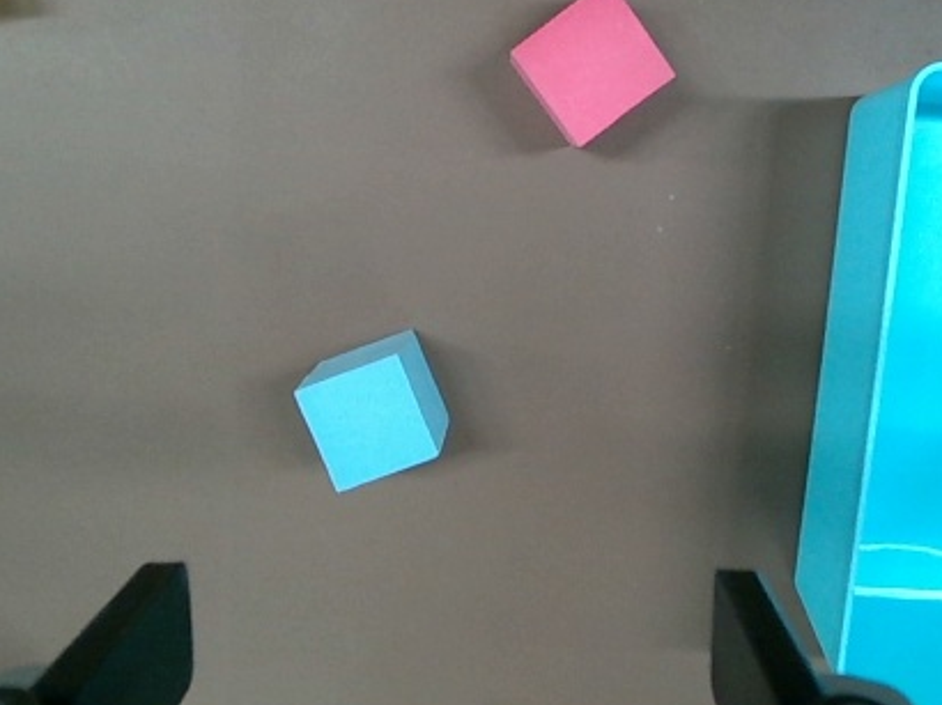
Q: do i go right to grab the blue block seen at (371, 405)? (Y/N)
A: N
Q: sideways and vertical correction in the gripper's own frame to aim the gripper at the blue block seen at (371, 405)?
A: 6.2 centimeters left, then 4.6 centimeters down
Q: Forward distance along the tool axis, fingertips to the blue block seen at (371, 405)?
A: approx. 29.2 centimeters
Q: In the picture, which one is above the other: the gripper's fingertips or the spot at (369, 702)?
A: the gripper's fingertips
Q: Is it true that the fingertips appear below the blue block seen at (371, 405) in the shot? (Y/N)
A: Y
